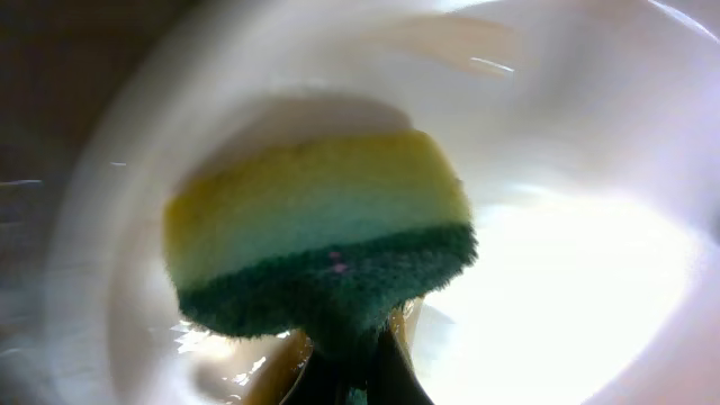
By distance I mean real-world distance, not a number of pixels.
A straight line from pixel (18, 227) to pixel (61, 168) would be 0.017m long.
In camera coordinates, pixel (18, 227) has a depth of 0.075m.
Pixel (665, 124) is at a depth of 0.089m.
